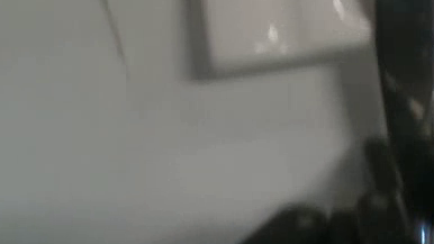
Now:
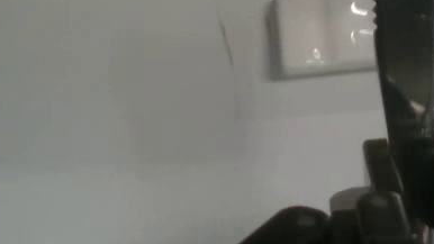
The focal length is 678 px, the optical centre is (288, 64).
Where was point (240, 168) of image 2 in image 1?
[146, 235]
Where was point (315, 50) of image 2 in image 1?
[269, 28]
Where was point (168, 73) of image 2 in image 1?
[9, 77]
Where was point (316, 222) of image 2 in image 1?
on the gripper
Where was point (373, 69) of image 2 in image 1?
[371, 55]
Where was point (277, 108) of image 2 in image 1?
[207, 129]
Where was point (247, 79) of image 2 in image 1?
[153, 80]
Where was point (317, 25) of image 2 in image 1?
out of view
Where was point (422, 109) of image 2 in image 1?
moved
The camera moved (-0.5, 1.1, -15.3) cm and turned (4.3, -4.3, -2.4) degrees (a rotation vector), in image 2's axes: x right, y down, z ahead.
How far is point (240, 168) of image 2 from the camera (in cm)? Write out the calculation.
Same point in image 1: (146, 235)
Lens distortion: small
Corrected for the turn = (146, 235) rotated by (-4.3, 4.3, 2.4) degrees = (188, 282)
Disparity in y = 282 − 168 = 114 px
Pixels from centre = 282 − 64 = 218 px
Depth = (focal length × move down − pixels from centre × move ahead) ÷ disparity = (678 × 1.1 − 218 × (-15.3)) ÷ 114 = (745.8 − (-3335.4)) ÷ 114 = 4081.2 ÷ 114 = 35.8 cm
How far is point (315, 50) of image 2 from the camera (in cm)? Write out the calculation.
Same point in image 1: (269, 28)
Lens distortion: small
Corrected for the turn = (269, 28) rotated by (-4.3, 4.3, 2.4) degrees = (320, 79)
Disparity in y = 79 − 50 = 29 px
Pixels from centre = 79 − 64 = 15 px
Depth = (focal length × move down − pixels from centre × move ahead) ÷ disparity = (678 × 1.1 − 15 × (-15.3)) ÷ 29 = (745.8 − (-229.5)) ÷ 29 = 975.3 ÷ 29 = 33.6 cm
